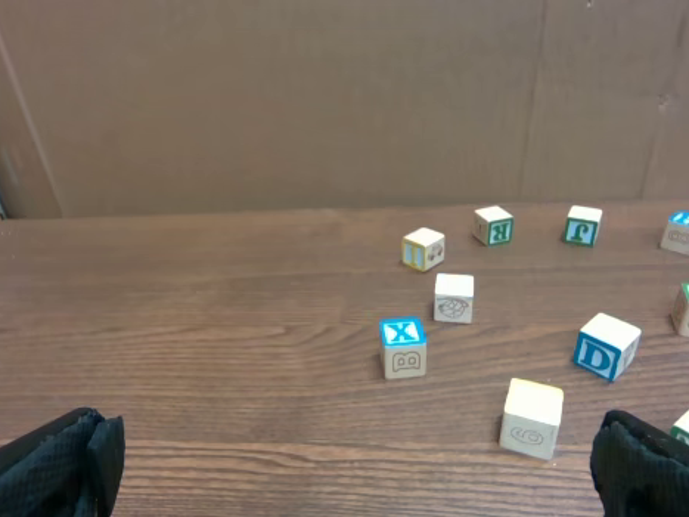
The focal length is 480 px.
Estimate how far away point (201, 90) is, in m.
0.57
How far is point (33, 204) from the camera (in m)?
0.68
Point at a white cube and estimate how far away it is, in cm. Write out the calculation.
Pixel: (453, 285)
Opposite edges: (453, 275), (453, 322)
Apparent size = 322 − 275 = 47 px
True size ≈ 3.8 cm
Depth = focal length × true size ÷ apparent size = 480 × 3.8 ÷ 47 = 38.8 cm
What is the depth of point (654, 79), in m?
0.52
